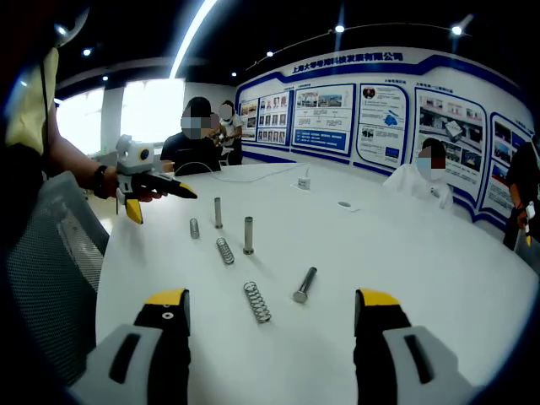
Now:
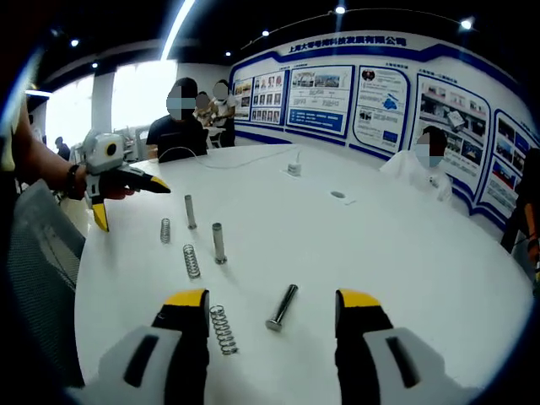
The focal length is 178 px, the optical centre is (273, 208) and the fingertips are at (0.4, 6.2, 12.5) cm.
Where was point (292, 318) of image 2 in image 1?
[314, 293]
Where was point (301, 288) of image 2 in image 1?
[319, 270]
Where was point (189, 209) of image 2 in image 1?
[217, 210]
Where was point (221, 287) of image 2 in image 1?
[251, 272]
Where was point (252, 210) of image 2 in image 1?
[271, 215]
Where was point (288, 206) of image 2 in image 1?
[301, 212]
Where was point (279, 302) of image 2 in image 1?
[302, 281]
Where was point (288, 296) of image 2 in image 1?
[310, 275]
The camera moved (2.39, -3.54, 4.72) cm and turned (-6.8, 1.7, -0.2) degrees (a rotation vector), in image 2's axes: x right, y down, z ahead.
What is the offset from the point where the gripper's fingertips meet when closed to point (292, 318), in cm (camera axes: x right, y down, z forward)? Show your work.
Same point in image 1: (314, 293)
Lens distortion: too large to triangulate
Depth by eye ~ 16.1 cm
Right of the camera ~ 2.0 cm
Down from the camera ~ 11.6 cm
From the fingertips = (right, down, depth) - fingertips = (2.0, 11.6, 16.1) - (0.4, 6.2, 12.5) = (1.6, 5.4, 3.6) cm
Between the fingers? no
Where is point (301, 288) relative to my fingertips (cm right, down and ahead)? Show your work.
Same point in image 1: (319, 270)
Lens distortion: small
Corrected for the turn = (319, 270) rotated by (6.8, -1.7, 0.2) degrees = (312, 247)
Disparity in y = 247 - 288 = -41 px
Pixels from centre = 247 - 208 = 39 px
Depth = (focal length * move down - pixels from centre * move ahead) / disparity = (178 * (-3.54) - 39 * 4.72) / (-41) = (-630.12 - 184.08) / (-41) = -814.2 / (-41) = 19.9 cm
Right of the camera ~ 3.4 cm
Down from the camera ~ 9.7 cm
From the fingertips = (right, down, depth) - fingertips = (3.4, 9.7, 19.9) - (0.4, 6.2, 12.5) = (3.0, 3.5, 7.4) cm
Between the fingers? no
